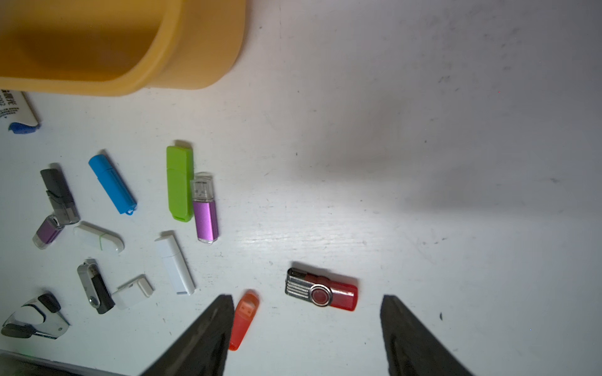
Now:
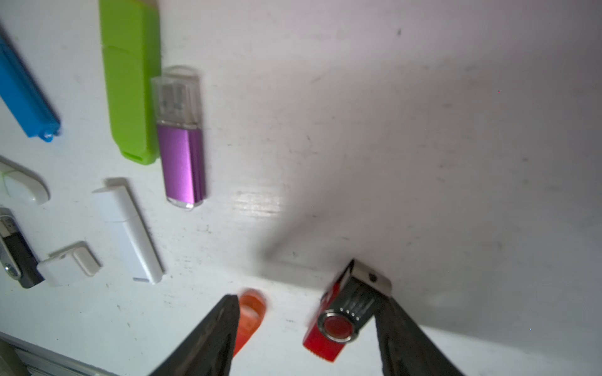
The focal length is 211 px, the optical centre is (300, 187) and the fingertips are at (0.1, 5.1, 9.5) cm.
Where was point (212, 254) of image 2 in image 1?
[224, 270]
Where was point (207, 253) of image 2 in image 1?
[221, 269]
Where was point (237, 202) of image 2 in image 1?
[236, 236]
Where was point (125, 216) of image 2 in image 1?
[173, 253]
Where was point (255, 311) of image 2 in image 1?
[253, 304]
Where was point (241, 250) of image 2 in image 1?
[241, 265]
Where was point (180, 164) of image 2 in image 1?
[205, 219]
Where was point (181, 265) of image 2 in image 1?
[206, 280]
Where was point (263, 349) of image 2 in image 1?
[261, 333]
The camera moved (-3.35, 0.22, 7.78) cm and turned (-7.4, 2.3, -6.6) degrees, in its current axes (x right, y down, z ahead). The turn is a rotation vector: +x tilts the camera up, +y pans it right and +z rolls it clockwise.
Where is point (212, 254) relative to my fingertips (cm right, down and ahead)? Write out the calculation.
Same point in image 1: (224, 270)
Lens distortion: small, but non-square pixels can throw off triangulation
Depth ≈ 11.0 cm
Right of the camera ≈ -4.6 cm
Down from the camera ≈ 3.2 cm
Offset = (right, down, depth) − fingertips = (-4.6, 3.2, 11.0) − (0.1, 5.1, 9.5) = (-4.7, -1.9, 1.5) cm
Between the fingers? no
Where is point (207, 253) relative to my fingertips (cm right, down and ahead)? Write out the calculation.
Same point in image 1: (221, 269)
Lens distortion: small, but non-square pixels can throw off triangulation
Depth ≈ 11.1 cm
Right of the camera ≈ -4.9 cm
Down from the camera ≈ 3.2 cm
Offset = (right, down, depth) − fingertips = (-4.9, 3.2, 11.1) − (0.1, 5.1, 9.5) = (-5.0, -1.9, 1.6) cm
Between the fingers? no
